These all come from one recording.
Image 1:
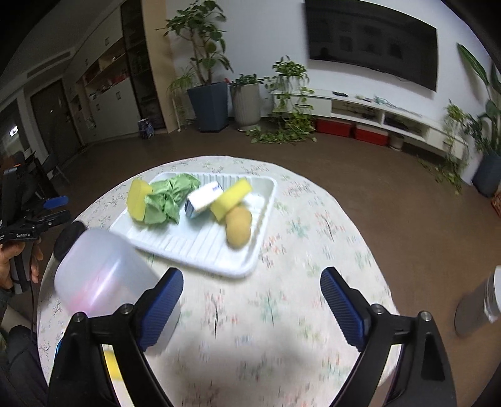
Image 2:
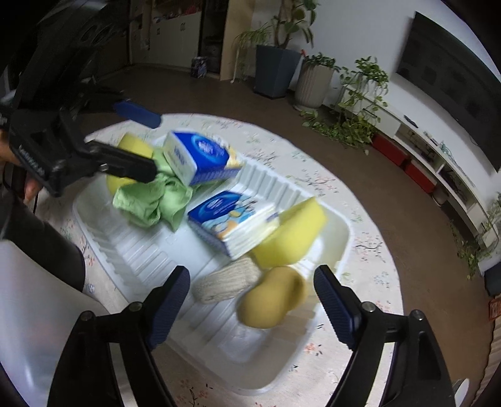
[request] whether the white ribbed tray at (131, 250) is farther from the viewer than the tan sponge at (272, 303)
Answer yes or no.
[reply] Yes
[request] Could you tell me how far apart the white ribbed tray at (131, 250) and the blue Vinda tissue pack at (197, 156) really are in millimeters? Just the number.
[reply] 114
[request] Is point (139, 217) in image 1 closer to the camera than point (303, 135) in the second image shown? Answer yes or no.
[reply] Yes
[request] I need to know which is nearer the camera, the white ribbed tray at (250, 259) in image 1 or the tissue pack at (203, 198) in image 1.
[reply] white ribbed tray
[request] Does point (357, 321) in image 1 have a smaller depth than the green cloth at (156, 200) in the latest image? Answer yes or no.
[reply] Yes
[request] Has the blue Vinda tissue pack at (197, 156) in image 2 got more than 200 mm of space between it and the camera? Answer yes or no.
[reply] No
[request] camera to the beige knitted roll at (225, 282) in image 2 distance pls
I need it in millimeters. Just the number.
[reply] 147
